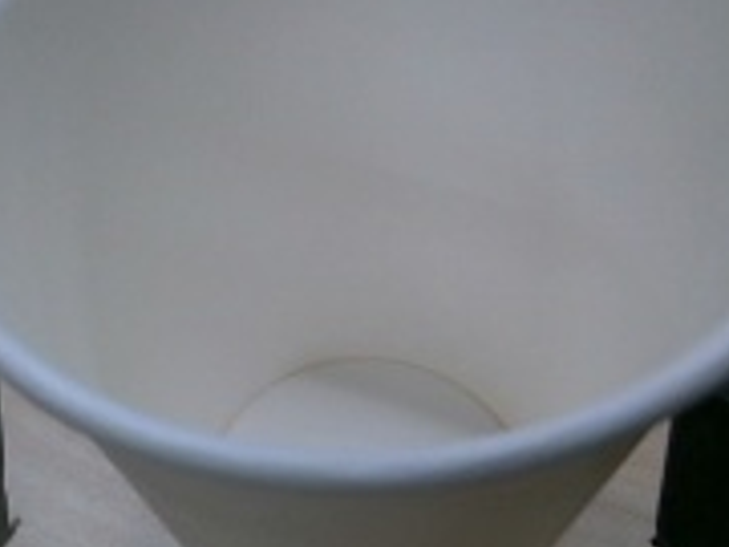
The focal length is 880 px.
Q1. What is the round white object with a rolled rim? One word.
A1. Cup

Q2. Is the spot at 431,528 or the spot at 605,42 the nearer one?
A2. The spot at 431,528

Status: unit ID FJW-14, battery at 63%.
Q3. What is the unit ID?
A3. The unit ID is FJW-14.

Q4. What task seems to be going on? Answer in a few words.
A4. Reaching for or grasping something

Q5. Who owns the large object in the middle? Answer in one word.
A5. Unknown

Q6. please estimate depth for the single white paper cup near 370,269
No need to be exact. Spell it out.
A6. Fourteen centimetres

